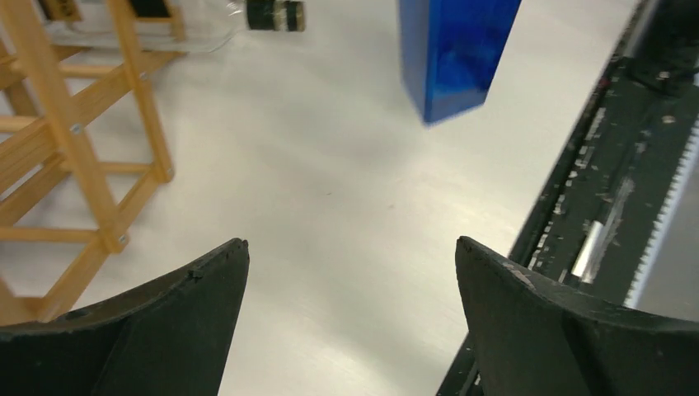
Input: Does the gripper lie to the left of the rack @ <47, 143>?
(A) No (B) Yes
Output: (A)
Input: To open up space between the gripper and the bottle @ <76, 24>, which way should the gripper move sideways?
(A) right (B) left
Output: (A)
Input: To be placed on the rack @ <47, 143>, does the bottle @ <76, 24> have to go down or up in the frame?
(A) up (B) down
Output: (B)
